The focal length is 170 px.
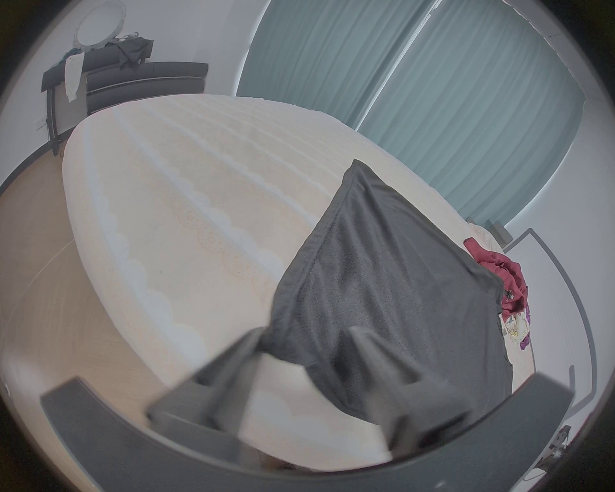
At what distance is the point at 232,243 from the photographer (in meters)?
0.123

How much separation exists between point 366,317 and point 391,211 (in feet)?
0.745

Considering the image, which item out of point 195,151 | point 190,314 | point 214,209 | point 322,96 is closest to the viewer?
point 190,314

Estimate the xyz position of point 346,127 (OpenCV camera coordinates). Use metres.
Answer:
(0.289, -0.861, 1.034)

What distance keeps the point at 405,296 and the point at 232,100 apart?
739 millimetres

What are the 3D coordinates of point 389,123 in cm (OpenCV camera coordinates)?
(74.0, -110.3, 119.4)

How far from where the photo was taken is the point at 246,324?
0.094 metres

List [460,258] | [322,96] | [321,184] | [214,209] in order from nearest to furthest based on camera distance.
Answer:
[214,209], [321,184], [460,258], [322,96]

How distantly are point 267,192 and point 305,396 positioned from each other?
186mm

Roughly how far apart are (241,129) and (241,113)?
0.467 ft

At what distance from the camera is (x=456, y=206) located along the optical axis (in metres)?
1.290

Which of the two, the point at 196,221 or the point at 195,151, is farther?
the point at 195,151

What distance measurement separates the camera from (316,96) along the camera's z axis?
132.4 cm

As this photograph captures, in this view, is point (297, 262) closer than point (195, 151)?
Yes

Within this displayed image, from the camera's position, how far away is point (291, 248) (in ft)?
0.475

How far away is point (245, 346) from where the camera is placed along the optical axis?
0.262 ft

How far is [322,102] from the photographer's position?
1.339m

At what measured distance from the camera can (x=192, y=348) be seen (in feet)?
0.240

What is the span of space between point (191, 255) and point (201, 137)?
217mm

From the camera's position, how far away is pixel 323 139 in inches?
18.10

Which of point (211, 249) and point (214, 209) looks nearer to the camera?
point (211, 249)

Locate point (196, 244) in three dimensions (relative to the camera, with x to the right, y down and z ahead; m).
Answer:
(-0.081, -0.001, 0.109)

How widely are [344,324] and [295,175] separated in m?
0.204
